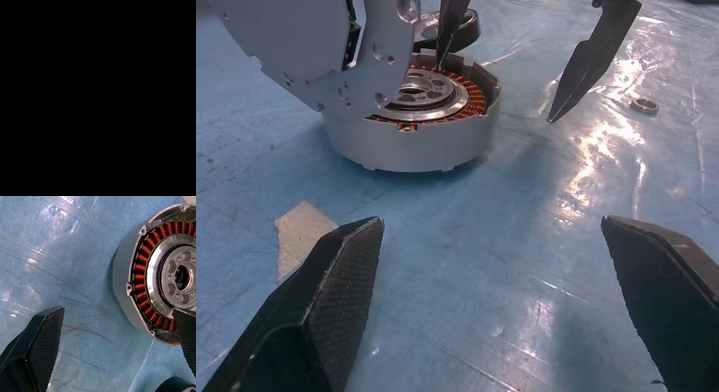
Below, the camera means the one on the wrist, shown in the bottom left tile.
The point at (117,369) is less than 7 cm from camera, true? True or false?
False.

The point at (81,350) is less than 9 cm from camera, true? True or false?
False.

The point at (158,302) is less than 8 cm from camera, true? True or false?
False.

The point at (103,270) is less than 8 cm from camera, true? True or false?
False.

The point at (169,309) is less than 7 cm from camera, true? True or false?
False.

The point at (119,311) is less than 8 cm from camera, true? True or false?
False.

